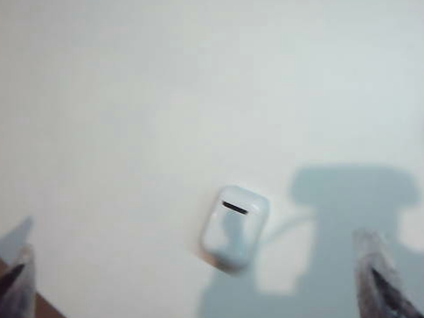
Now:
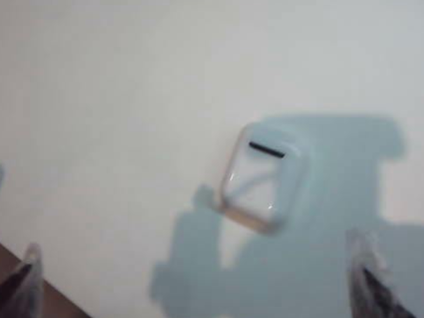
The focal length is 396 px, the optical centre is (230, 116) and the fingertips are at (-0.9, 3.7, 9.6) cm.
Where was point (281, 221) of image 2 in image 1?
[245, 263]
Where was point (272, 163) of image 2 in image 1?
[238, 218]
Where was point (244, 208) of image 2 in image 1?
[217, 253]
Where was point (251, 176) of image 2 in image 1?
[223, 227]
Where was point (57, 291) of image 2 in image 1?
[60, 314]
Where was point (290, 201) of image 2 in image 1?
[252, 248]
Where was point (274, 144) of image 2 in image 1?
[241, 204]
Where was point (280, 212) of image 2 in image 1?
[244, 256]
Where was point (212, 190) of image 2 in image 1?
[193, 239]
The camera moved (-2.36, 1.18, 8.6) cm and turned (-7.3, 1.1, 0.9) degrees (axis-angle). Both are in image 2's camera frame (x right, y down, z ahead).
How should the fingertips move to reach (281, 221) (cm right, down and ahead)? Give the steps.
Match in image 1: (245, 263)
Lens distortion: small
With the camera's turn undone = (245, 263) rotated by (7.3, -1.1, -0.9) degrees = (239, 208)
Shift in x = 239 - 281 = -42 px
Pixels from centre = 239 - 230 = 9 px
Depth = (focal length * move right - pixels from centre * move ahead) / shift = (396 * (-2.36) - 9 * 8.6) / (-42) = (-934.56 - 77.4) / (-42) = -1011.96 / (-42) = 24.1 cm
Right of the camera = (x - centre x) * depth / focal length = (281 - 230) * 24.1 / 396 = 3.1 cm
Down from the camera = (y - centre y) * depth / focal length = (221 - 116) * 24.1 / 396 = 6.4 cm
Offset = (right, down, depth) - fingertips = (3.1, 6.4, 24.1) - (-0.9, 3.7, 9.6) = (4.0, 2.7, 14.5) cm
Between the fingers? no
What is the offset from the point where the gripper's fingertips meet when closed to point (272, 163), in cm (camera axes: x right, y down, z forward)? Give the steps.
Match in image 1: (238, 218)
Lens distortion: small
With the camera's turn undone = (238, 218) rotated by (7.3, -1.1, -0.9) degrees = (231, 166)
Shift in x = 231 - 272 = -41 px
Pixels from centre = 231 - 230 = 1 px
Depth = (focal length * move right - pixels from centre * move ahead) / shift = (396 * (-2.36) - 1 * 8.6) / (-41) = (-934.56 - 8.6) / (-41) = -943.16 / (-41) = 23.0 cm
Right of the camera = (x - centre x) * depth / focal length = (272 - 230) * 23.0 / 396 = 2.4 cm
Down from the camera = (y - centre y) * depth / focal length = (163 - 116) * 23.0 / 396 = 2.7 cm
Offset = (right, down, depth) - fingertips = (2.4, 2.7, 23.0) - (-0.9, 3.7, 9.6) = (3.3, -1.0, 13.4) cm
Between the fingers? no
